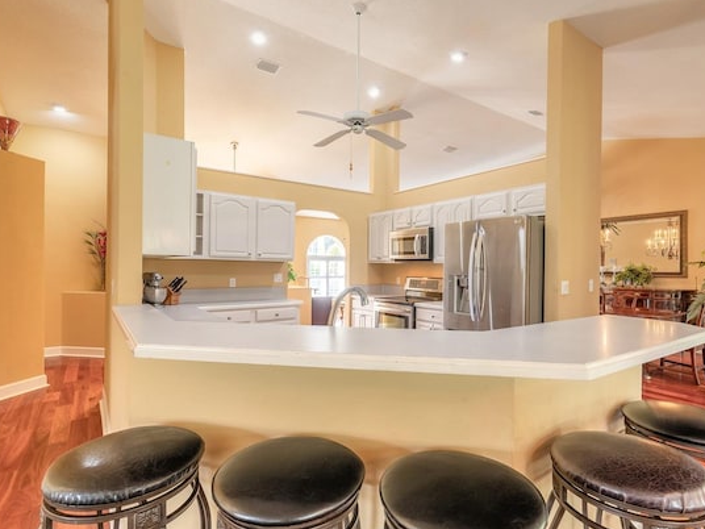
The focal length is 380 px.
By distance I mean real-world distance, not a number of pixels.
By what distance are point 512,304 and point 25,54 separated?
518 centimetres

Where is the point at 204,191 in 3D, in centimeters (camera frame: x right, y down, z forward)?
(-157, -78, 414)

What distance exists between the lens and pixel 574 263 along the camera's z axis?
120 inches

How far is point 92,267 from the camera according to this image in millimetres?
5671

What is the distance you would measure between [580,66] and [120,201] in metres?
3.57

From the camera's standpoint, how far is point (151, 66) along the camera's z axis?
12.2 feet

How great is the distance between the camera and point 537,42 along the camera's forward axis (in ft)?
10.2

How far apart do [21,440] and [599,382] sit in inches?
145

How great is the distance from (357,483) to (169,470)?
57 centimetres

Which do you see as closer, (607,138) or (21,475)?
(21,475)

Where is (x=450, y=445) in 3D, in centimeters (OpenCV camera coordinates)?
(35, 64, 134)

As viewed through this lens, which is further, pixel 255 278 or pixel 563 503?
pixel 255 278

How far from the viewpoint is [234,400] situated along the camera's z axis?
4.89ft

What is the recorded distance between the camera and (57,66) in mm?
4026

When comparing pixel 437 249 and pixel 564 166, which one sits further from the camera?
pixel 437 249

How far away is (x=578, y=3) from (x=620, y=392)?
2.61 m

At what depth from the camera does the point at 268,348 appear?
46.1 inches

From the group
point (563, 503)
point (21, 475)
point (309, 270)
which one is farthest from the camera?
point (309, 270)

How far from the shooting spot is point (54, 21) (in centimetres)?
332

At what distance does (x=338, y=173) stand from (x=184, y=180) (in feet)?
18.9

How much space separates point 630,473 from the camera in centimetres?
109

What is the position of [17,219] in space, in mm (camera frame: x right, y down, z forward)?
(-3150, -429, 3708)

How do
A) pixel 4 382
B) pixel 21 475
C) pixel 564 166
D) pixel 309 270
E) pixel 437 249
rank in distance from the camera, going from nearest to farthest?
1. pixel 21 475
2. pixel 564 166
3. pixel 4 382
4. pixel 437 249
5. pixel 309 270
